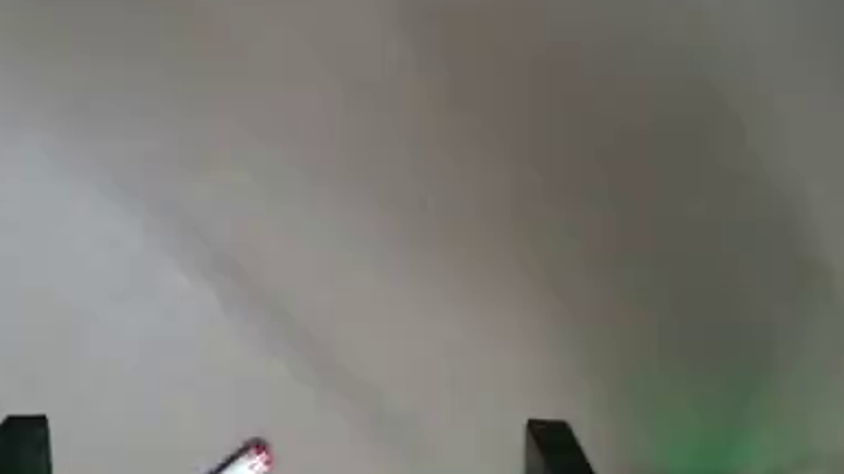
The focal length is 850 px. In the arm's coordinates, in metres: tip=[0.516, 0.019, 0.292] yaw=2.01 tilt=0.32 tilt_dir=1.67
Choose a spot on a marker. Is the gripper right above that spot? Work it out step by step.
Marker: pixel (251, 464)
Spot straight below the gripper: (160, 133)
Gap right in the image ≈ 0.040 m
Gap up in the image ≈ -0.195 m
Image right, in the arm's axes = (cos(yaw), sin(yaw)) = (cos(2.01), sin(2.01)) = (-0.425, 0.905)
Image up, in the arm's axes = (-sin(yaw), cos(yaw)) = (-0.905, -0.425)
Move = gap right × image right + gap up × image up = 0.040 × (-0.425, 0.905) + (-0.195) × (-0.905, -0.425) = (0.159, 0.119) m
Target = tip + move = (0.516, 0.019) + (0.159, 0.119) = (0.675, 0.138) m
Distance to move = √(0.159² + 0.119²) = 0.199 m
Lined up (within 0.02 m)? 0.199 ≥ 0.02, so no
